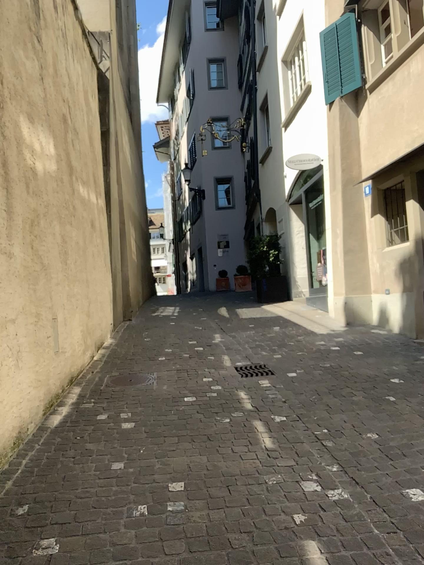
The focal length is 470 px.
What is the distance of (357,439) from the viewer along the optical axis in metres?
3.23

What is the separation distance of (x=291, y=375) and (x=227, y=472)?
2.14 meters

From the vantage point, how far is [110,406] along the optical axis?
396 centimetres

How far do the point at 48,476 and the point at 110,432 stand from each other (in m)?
0.68

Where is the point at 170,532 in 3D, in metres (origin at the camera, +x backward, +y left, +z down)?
(-2.21, 0.20, 1.17)

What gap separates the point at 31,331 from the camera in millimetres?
3578

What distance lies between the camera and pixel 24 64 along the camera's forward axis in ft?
13.5

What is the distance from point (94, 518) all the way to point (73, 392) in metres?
2.07

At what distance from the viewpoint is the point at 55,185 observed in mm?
4691

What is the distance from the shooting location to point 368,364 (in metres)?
4.97

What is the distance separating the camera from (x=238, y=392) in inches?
170

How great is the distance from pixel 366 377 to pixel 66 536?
320 cm

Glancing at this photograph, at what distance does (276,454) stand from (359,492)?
605 mm

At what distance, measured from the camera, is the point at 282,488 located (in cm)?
261

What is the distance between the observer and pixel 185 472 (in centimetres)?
278

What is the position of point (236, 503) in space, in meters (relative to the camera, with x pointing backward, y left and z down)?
(-2.45, -0.12, 1.15)

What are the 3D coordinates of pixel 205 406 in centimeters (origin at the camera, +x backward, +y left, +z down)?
(-397, 6, 105)
